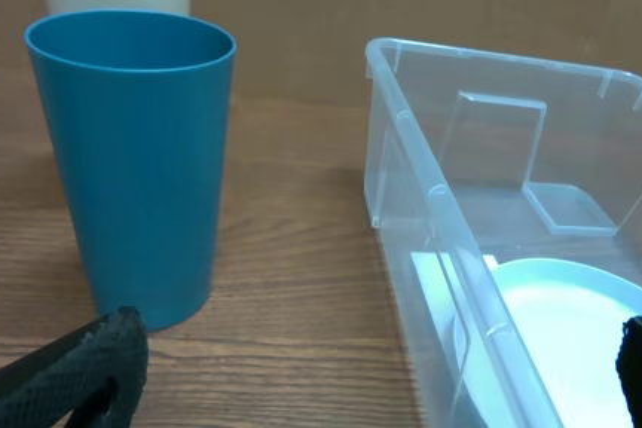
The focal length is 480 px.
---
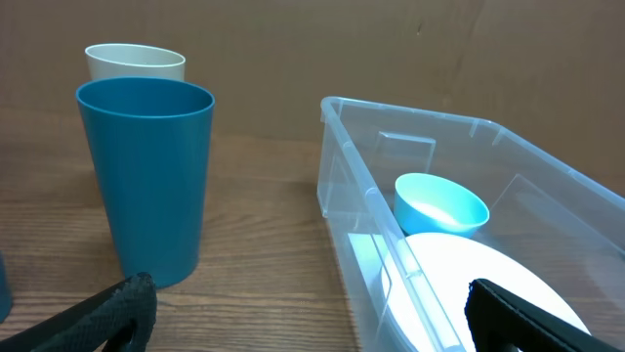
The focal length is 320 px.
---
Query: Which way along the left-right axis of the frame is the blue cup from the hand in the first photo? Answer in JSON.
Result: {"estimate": "left"}
